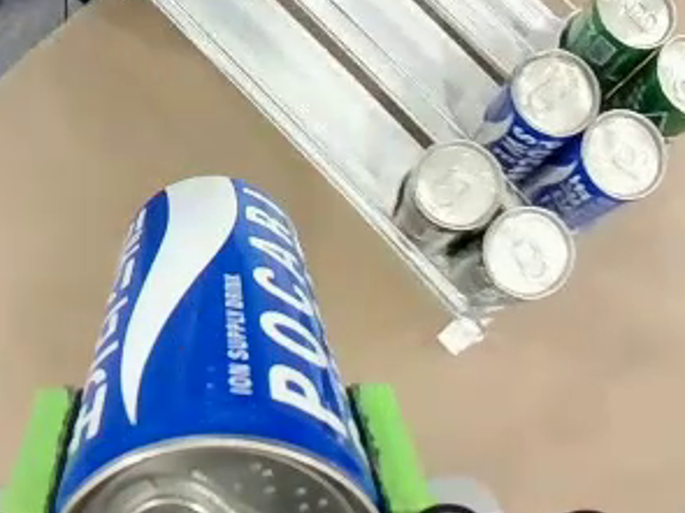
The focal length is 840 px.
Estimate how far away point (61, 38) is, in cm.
62.9
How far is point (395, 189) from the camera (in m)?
0.577
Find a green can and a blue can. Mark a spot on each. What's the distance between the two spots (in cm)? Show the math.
Green can: at (625, 22), depth ≈ 45.0 cm
Blue can: at (544, 107), depth ≈ 44.3 cm
Gap in the image plane ≈ 7.9 cm
Depth gap = 45.0 - 44.3 = 0.7 cm
Total distance = sqrt(gap in the image plane^2 + depth gap^2) = sqrt(7.9^2 + 0.7^2) = 7.9 cm
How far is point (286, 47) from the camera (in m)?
0.607
